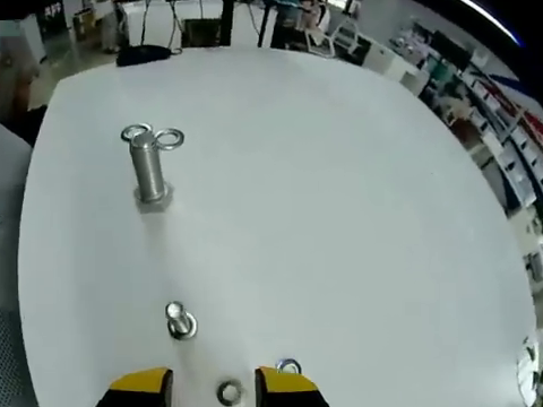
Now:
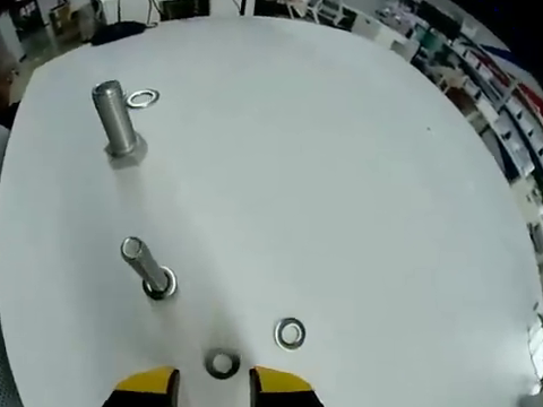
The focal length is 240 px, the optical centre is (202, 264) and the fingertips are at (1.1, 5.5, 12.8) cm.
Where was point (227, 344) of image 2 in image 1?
[235, 376]
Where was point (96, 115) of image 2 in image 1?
[130, 161]
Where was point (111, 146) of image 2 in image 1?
[140, 192]
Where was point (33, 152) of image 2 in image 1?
[58, 178]
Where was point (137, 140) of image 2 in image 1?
[165, 189]
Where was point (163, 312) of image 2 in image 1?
[183, 350]
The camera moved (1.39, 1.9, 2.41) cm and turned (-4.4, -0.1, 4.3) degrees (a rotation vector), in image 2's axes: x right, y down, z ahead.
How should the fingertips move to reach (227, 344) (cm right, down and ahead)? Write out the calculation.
In image 1: (235, 376)
Lens distortion: too large to triangulate
Depth by eye: about 13.1 cm
Right of the camera = (x - centre x) * depth / focal length = (227 - 202) * 13.1 / 240 = 1.4 cm
Down from the camera = (y - centre y) * depth / focal length = (344 - 264) * 13.1 / 240 = 4.4 cm
Offset = (right, down, depth) - fingertips = (1.4, 4.4, 13.1) - (1.1, 5.5, 12.8) = (0.3, -1.1, 0.3) cm
If I closed now, would that point be between the fingertips? yes
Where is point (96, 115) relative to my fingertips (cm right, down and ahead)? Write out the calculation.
In image 1: (130, 161)
Lens distortion: too large to triangulate
Depth by eye: about 19.6 cm
Right of the camera: about -11.0 cm
Down from the camera: about -15.5 cm
Offset = (right, down, depth) - fingertips = (-11.0, -15.5, 19.6) - (1.1, 5.5, 12.8) = (-12.1, -21.0, 6.8) cm
If I closed now, would that point be between the fingertips? no
